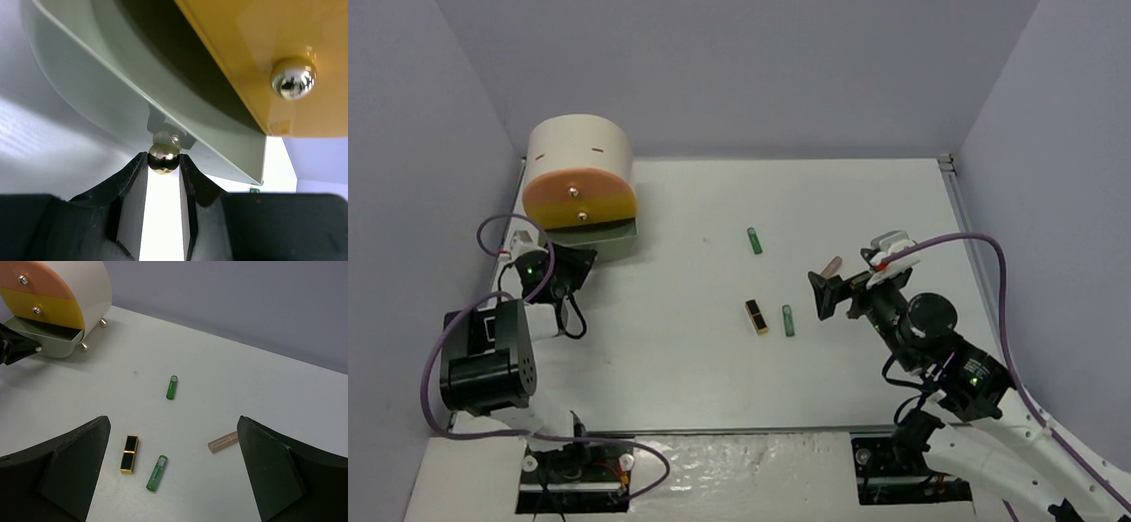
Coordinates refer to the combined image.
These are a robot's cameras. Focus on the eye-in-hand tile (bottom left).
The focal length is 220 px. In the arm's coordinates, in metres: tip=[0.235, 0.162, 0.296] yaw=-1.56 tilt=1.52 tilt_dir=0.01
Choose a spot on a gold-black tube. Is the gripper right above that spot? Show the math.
Gold-black tube: pixel (129, 454)
Spot straight below the gripper: (169, 505)
Offset right in the picture ~ -0.080 m
Offset up in the picture ~ 0.088 m
Picture right, in the arm's axes = (cos(yaw), sin(yaw)) = (cos(-1.56), sin(-1.56)) = (0.011, -1.000)
Picture up, in the arm's axes = (-sin(yaw), cos(yaw)) = (1.000, 0.011)
Move = offset right * picture right + offset up * picture up = -0.080 * (0.011, -1.000) + 0.088 * (1.000, 0.011) = (0.087, 0.081) m
Goal = tip + move = (0.235, 0.162) + (0.087, 0.081) = (0.322, 0.243) m
Length of the move = sqrt(0.087**2 + 0.081**2) = 0.119 m
Lined up (within 0.02 m)? 0.119 >= 0.02, so no
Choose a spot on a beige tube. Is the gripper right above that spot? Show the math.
Beige tube: pixel (223, 441)
Spot straight below the gripper: (169, 505)
Offset right in the picture ~ 0.111 m
Offset up in the picture ~ 0.119 m
Picture right, in the arm's axes = (cos(yaw), sin(yaw)) = (cos(-1.56), sin(-1.56)) = (0.011, -1.000)
Picture up, in the arm's axes = (-sin(yaw), cos(yaw)) = (1.000, 0.011)
Move = offset right * picture right + offset up * picture up = 0.111 * (0.011, -1.000) + 0.119 * (1.000, 0.011) = (0.120, -0.110) m
Goal = tip + move = (0.235, 0.162) + (0.120, -0.110) = (0.355, 0.052) m
Length of the move = sqrt(0.120**2 + (-0.110)**2) = 0.163 m
Lined up (within 0.02 m)? 0.163 >= 0.02, so no
